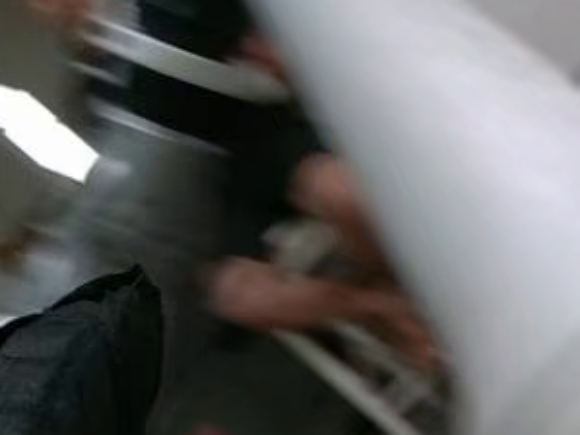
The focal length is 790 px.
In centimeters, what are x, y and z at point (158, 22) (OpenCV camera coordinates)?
(-4.1, -6.0, 24.3)

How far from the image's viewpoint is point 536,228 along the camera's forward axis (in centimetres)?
8.3

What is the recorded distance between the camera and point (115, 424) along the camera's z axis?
0.280 feet

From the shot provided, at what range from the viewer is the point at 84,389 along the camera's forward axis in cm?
7.9

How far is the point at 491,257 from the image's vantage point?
86mm

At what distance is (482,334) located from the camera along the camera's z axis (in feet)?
0.27

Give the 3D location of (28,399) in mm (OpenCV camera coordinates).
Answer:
(-24, 17, 74)

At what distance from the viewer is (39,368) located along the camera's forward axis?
7.9 cm

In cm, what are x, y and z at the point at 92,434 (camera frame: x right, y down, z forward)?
(-2.0, 2.2, 7.9)

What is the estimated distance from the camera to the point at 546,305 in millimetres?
75

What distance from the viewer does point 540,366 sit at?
0.237ft

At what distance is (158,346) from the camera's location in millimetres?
105
